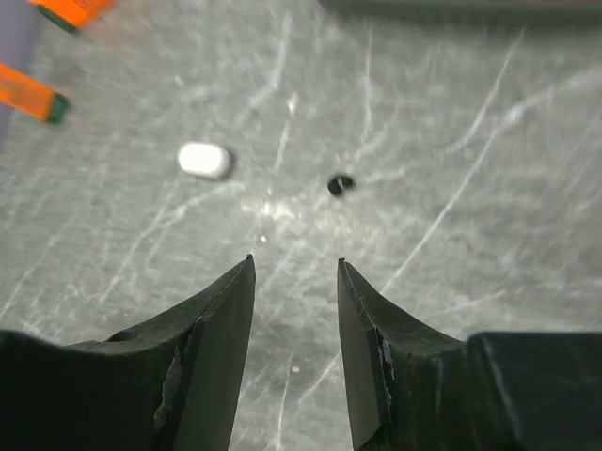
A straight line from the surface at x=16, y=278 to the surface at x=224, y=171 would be 374mm long.
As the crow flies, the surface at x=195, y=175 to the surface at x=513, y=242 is 361mm.
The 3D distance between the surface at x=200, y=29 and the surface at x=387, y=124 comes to 301mm.
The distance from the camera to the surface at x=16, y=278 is 540mm.
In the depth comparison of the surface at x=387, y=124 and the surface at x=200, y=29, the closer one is the surface at x=387, y=124.
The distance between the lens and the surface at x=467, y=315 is 335mm.
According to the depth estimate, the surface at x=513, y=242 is 333mm from the camera.
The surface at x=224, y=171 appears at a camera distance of 441mm.
